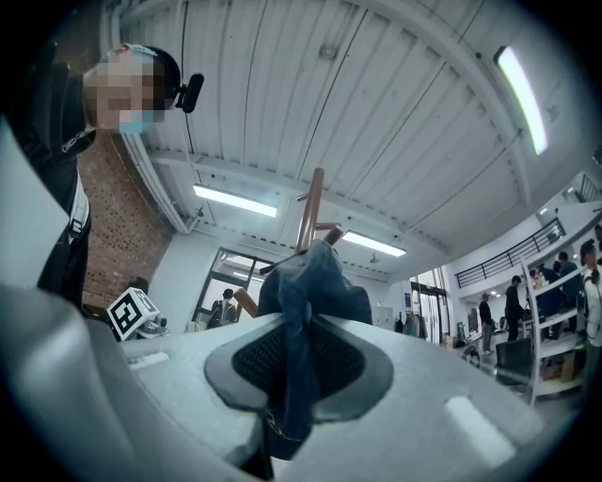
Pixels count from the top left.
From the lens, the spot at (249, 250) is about 130.2 in away.
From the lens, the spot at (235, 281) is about 118.0 in away.
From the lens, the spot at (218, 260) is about 120.6 in away.
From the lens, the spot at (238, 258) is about 127.3 in away.
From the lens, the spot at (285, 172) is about 64.2 in away.
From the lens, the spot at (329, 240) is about 7.4 in away.
